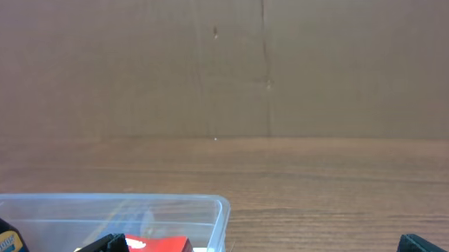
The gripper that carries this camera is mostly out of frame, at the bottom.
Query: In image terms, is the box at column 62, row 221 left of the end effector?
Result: Yes
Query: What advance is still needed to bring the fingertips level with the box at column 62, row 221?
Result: 7 inches
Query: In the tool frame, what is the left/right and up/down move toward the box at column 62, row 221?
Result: 9 inches to the left, 5 inches down
